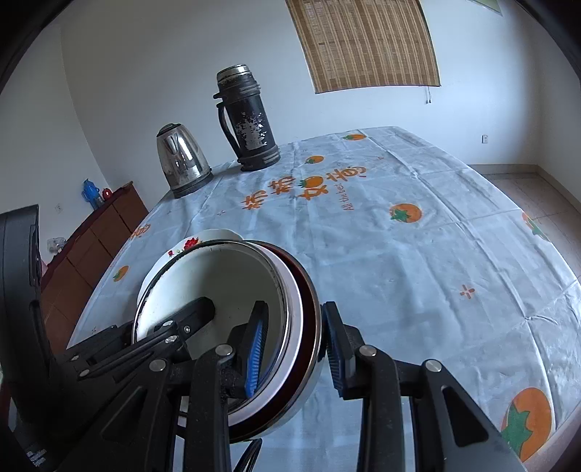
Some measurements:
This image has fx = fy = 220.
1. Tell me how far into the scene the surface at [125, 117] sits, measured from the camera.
Measured from the camera, the surface at [125, 117] is 58.6 in away.
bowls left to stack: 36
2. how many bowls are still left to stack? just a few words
36 bowls left
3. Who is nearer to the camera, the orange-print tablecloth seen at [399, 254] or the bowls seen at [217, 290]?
Comparing the orange-print tablecloth seen at [399, 254] and the bowls seen at [217, 290], the smaller distance from the camera belongs to the bowls.
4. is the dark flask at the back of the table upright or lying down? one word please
upright
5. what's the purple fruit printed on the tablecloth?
the printed fruit is orange, not purple
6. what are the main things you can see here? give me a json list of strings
["black gripper", "bowls", "plate", "silver kettle", "dark flask", "tablecloth", "window blind", "wooden cabinet"]
